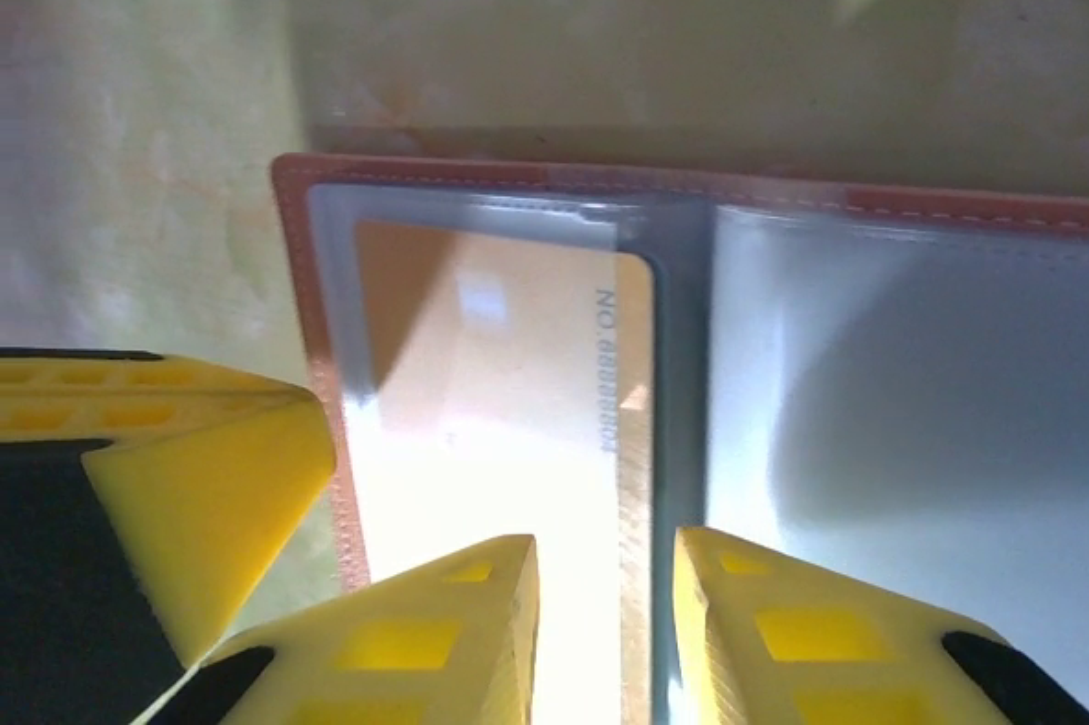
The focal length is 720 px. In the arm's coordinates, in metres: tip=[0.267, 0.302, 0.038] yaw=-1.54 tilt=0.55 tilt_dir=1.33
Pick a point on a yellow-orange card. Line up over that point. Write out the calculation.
Yellow-orange card: pixel (498, 377)
Going straight down, the gripper lands at: (663, 499)
Offset right in the picture ≈ -0.030 m
Offset up in the picture ≈ 0.015 m
Picture right, in the arm's axes = (cos(yaw), sin(yaw)) = (cos(-1.54), sin(-1.54)) = (0.031, -1.000)
Picture up, in the arm's axes = (-sin(yaw), cos(yaw)) = (1.000, 0.031)
Move = offset right * picture right + offset up * picture up = -0.030 * (0.031, -1.000) + 0.015 * (1.000, 0.031) = (0.014, 0.030) m
New position = tip + move = (0.267, 0.302) + (0.014, 0.030) = (0.281, 0.332) m
Length of the move = sqrt(0.014^2 + 0.030^2) = 0.033 m
Lined up before moving (within 0.02 m)? 0.033 >= 0.02, so no
